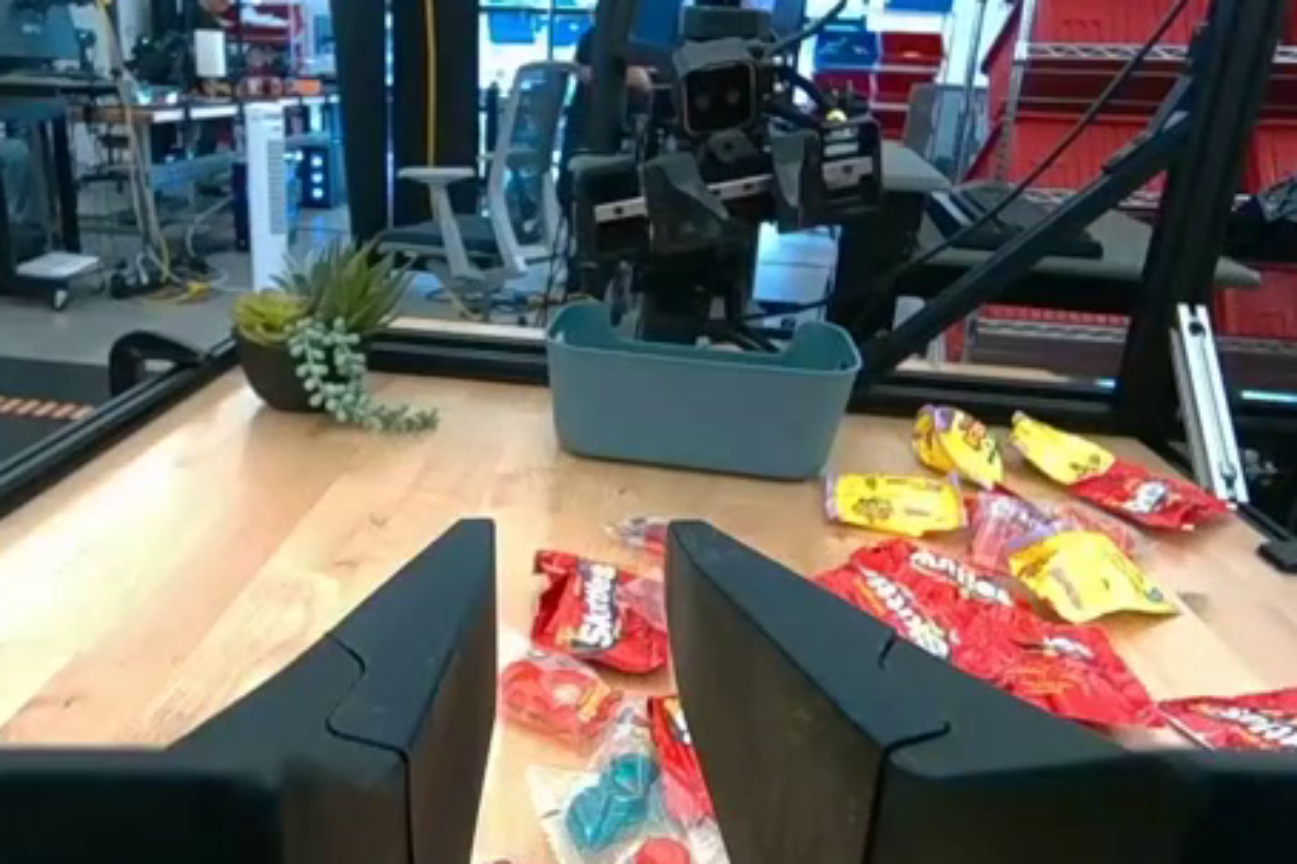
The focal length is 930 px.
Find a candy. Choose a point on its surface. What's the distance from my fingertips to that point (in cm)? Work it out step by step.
Where the fingertips would meet: pixel (600, 559), depth ≈ 11.0 cm
Candy: pixel (910, 506), depth ≈ 55.3 cm
Ahead = object depth − fingertip depth = 55.3 − 11.0 = 44.3 cm
Right of the fingertips ≈ 22.7 cm
Down from the fingertips ≈ 4.6 cm
Total distance = √(ahead² + right² + down²) = √(44.3² + 22.7² + 4.6²) = 50.0 cm
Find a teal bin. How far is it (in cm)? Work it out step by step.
Location: (688, 406)
Opposite edges: (550, 379), (845, 404)
Size in pixels = √((845 − 550)² + (404 − 379)²) = 296 px
Physical size ≈ 18.7 cm
Distance from the camera = focal length × physical size / size in pixels = 930 × 18.7 / 296 = 58.8 cm
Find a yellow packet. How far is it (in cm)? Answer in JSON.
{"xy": [1067, 457], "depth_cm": 62.4}
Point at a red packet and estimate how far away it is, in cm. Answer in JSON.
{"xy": [1284, 720], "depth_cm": 36.4}
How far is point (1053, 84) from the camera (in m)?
2.465
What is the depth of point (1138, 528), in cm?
55.4
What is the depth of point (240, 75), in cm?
490.9
